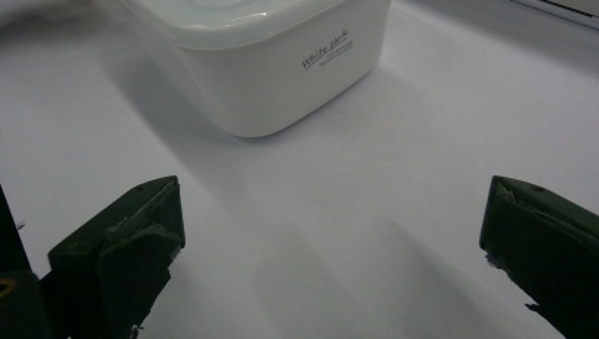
Prompt: Find the distance between the container at (265, 60) and the camera. Roughly is fine.
Response: around 5 inches

Prompt: I want to know how far the spot at pixel (89, 35) is from the camera. Roughly is fine.
Response: around 9 inches

Prompt: What is the true 3D distance from the container at (265, 60) to the spot at pixel (301, 316)? Roughly is fine.
Response: around 4 inches

Prompt: How far away from the viewer does the spot at pixel (368, 170) sit? Roughly is fine.
Response: around 6 inches

Prompt: Please report the distance between the lens and the spot at pixel (262, 138). Roughly is fine.
Response: around 6 inches

Prompt: Say the depth of the spot at pixel (287, 135). Roughly is fine.
Response: around 6 inches

Prompt: camera to the spot at pixel (105, 167) distance pls
Roughly is fine.
Response: around 6 inches

Prompt: What's the depth of the spot at pixel (471, 212) in this frame? Roughly is fine.
Response: around 5 inches

